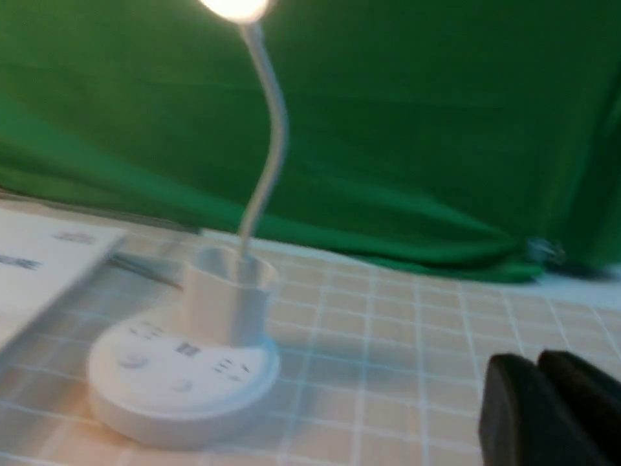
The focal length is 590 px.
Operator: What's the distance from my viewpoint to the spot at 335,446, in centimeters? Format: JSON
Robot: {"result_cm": 39.8}
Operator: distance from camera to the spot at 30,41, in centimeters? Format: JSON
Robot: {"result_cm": 63.9}
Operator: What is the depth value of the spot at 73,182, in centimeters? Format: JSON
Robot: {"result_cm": 68.4}
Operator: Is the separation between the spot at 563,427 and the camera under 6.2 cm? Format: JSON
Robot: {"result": false}
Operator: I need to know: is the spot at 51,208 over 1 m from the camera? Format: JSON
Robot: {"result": false}
